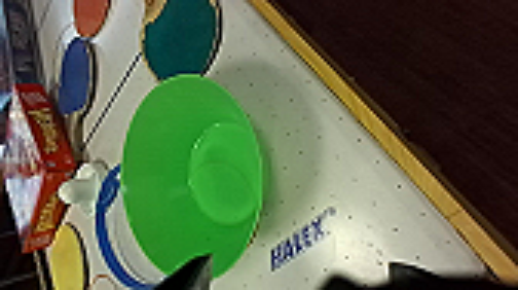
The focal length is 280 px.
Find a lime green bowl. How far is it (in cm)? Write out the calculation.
Location: (192, 174)
Endpoints: (121, 175), (260, 175)
Apparent size = 260 - 121 = 139 px
Real size ≈ 17.1 cm
Distance = focal length · real size / apparent size = 280 · 17.1 / 139 = 34.4 cm
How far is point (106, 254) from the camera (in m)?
0.469
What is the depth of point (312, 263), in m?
0.272
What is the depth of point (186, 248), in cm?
31.3
